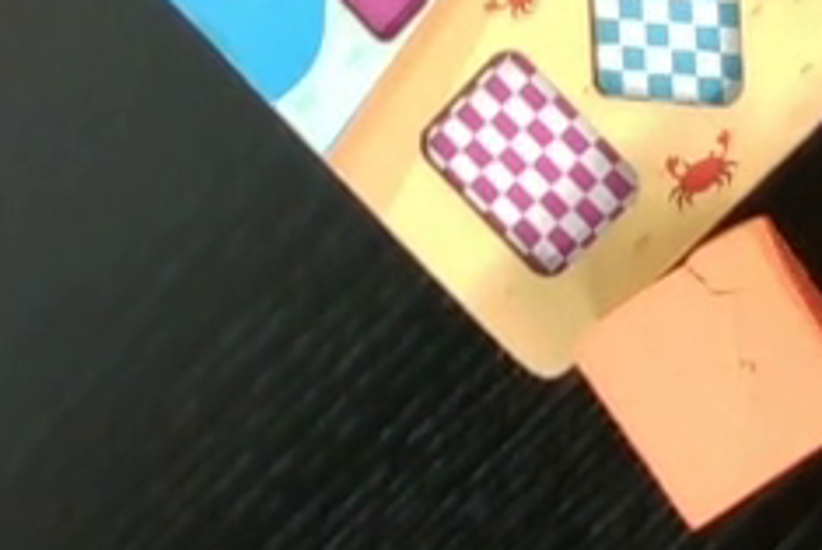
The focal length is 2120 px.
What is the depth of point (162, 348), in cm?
36.0
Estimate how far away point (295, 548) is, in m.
0.36
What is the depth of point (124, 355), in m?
0.36
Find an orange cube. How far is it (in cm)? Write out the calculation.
Pixel: (722, 369)
Edges: (664, 281), (793, 464)
Span in the image = √((793 - 664)² + (464 - 281)²) = 224 px
Actual span ≈ 3.5 cm
Depth = focal length · actual span / span in the image = 2120 · 3.5 / 224 = 33.1 cm
